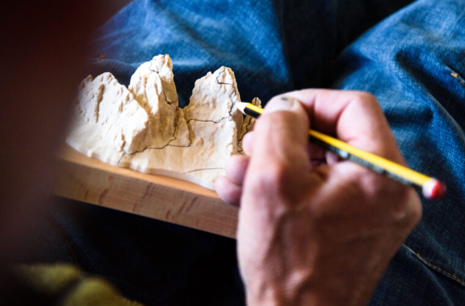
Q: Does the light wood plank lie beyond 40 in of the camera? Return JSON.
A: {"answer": false}
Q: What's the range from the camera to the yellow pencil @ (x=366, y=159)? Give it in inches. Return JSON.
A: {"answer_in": 13.3}
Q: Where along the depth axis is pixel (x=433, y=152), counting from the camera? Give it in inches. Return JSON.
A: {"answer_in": 22.7}
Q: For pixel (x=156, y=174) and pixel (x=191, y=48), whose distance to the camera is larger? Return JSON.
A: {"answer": "pixel (x=191, y=48)"}
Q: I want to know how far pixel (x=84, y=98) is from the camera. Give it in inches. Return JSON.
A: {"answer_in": 18.5}
